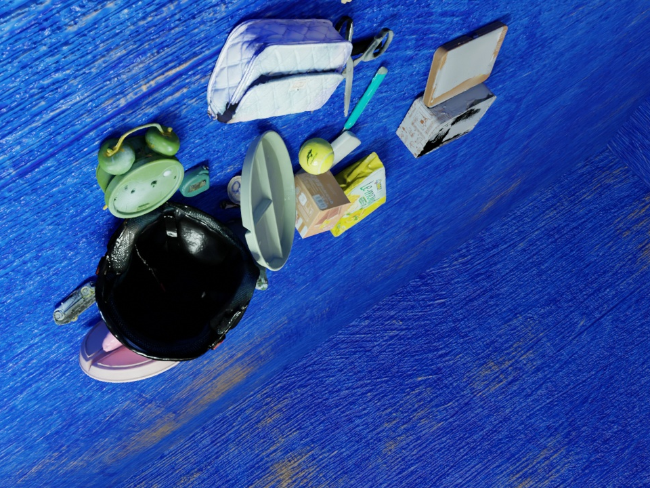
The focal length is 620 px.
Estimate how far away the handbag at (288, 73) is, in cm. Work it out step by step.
Endpoints: (210, 75), (352, 74)
Real size: about 19.2 cm
Size in the image = sqrt((352 - 210)^2 + (75 - 74)^2) = 142 px
Distance = focal length * real size / size in the image = 620 * 19.2 / 142 = 83.8 cm
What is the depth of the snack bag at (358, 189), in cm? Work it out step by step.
Endpoints: (375, 152), (335, 236)
Real size: about 21.0 cm
Size in the image = sqrt((375 - 335)^2 + (236 - 152)^2) = 93 px
Distance = focal length * real size / size in the image = 620 * 21.0 / 93 = 140.0 cm
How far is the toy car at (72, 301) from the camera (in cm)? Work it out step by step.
Endpoints: (56, 323), (94, 285)
Real size: about 9.4 cm
Size in the image = sqrt((94 - 56)^2 + (323 - 285)^2) = 54 px
Distance = focal length * real size / size in the image = 620 * 9.4 / 54 = 107.9 cm
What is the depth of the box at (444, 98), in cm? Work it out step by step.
Endpoints: (490, 23), (426, 154)
Real size: about 29.5 cm
Size in the image = sqrt((490 - 426)^2 + (154 - 23)^2) = 146 px
Distance = focal length * real size / size in the image = 620 * 29.5 / 146 = 125.3 cm
